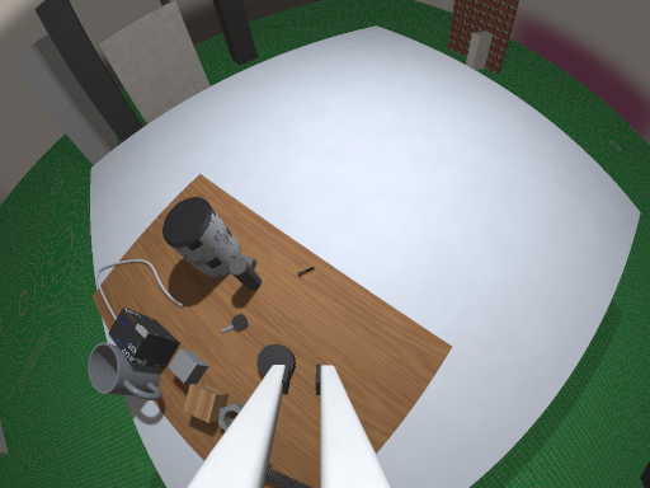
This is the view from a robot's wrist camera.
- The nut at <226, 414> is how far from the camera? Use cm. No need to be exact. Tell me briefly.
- Maybe 29 cm.
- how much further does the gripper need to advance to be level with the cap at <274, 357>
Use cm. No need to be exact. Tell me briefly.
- Roughly 18 cm.
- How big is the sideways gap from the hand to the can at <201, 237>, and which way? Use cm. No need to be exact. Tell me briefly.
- Should be 13 cm left.
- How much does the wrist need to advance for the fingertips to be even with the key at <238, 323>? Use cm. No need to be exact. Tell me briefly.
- About 22 cm, forward only.
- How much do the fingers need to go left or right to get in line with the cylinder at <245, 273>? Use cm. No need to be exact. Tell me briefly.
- For the cylinder at <245, 273>: 8 cm left.
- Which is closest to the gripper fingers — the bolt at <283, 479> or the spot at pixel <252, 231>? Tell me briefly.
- The closer one is the bolt at <283, 479>.
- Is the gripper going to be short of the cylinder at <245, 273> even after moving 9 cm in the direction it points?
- Yes
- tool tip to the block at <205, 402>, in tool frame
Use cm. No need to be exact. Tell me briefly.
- 13 cm left, 14 cm down and 13 cm forward in the hand's frame.
